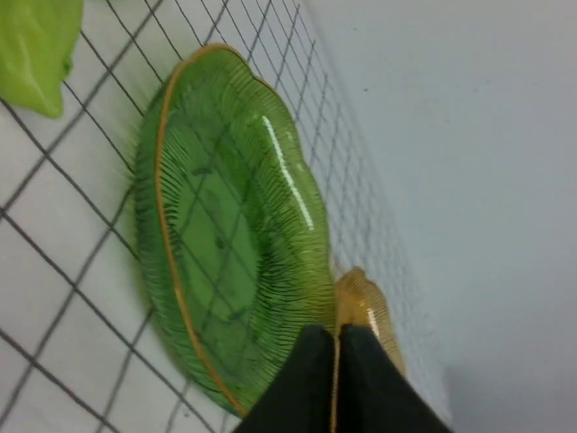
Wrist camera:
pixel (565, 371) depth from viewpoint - 114.9 cm
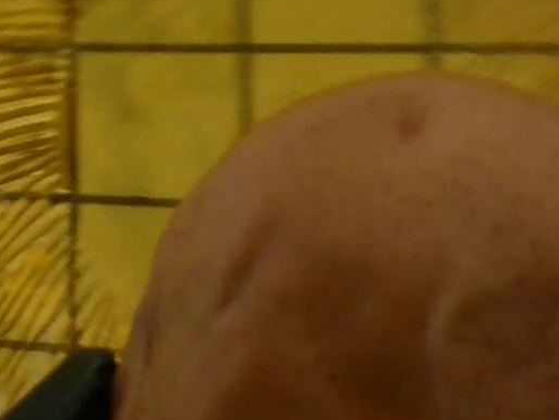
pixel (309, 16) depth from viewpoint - 23.9 cm
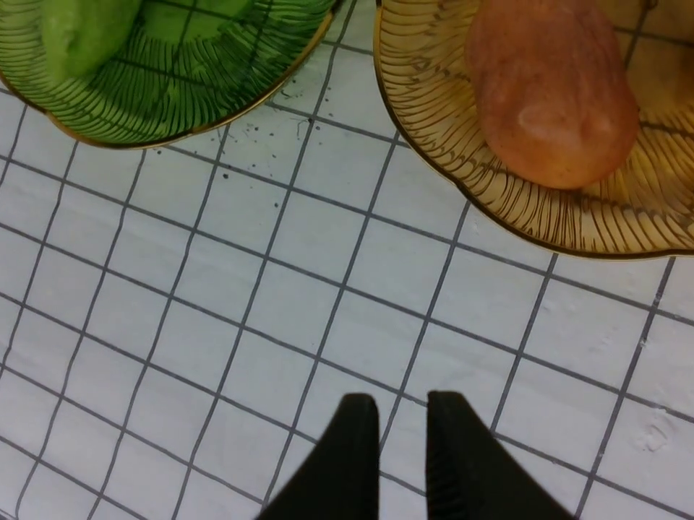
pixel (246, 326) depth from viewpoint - 36.2 cm
